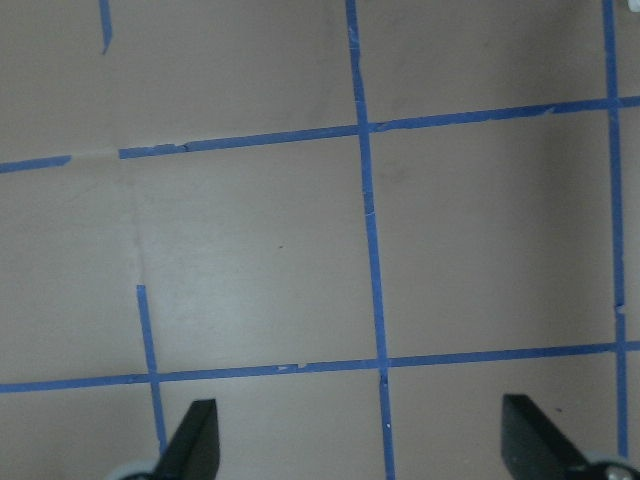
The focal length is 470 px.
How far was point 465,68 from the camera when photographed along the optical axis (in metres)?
0.445

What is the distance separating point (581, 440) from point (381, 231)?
302mm

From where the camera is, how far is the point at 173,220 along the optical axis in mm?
481

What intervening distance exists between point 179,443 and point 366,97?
39.4cm

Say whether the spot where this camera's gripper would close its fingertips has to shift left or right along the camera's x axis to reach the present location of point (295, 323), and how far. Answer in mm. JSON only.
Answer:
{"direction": "left", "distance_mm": 40}

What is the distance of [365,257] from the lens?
1.552ft

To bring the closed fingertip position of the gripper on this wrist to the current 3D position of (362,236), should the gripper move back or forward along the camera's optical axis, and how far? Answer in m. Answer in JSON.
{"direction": "forward", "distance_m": 0.310}

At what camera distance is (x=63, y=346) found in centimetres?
50.5

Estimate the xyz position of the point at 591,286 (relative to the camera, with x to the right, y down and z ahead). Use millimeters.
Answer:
(268, 46, 462)

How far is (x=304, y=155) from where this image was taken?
0.464m

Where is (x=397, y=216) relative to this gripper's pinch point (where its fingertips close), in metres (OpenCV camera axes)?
(0.064, -0.081, 0.306)

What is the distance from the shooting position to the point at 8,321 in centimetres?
50.6

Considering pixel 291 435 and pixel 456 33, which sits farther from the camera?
pixel 291 435

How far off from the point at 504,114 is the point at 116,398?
50.1 centimetres

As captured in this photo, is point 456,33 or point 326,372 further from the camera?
point 326,372

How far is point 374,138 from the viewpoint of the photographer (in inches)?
18.03

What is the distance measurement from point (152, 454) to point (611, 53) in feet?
2.047

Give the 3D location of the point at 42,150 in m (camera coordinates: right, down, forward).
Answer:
(-0.290, -0.093, 0.480)

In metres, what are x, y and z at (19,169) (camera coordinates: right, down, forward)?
(-0.316, -0.074, 0.484)

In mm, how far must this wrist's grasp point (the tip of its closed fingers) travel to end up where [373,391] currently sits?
347

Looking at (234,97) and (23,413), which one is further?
(23,413)

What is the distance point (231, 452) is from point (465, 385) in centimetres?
26.2

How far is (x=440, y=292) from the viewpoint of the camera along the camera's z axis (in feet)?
1.550

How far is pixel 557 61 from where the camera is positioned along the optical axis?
17.27 inches

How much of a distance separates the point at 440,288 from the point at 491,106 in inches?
7.26
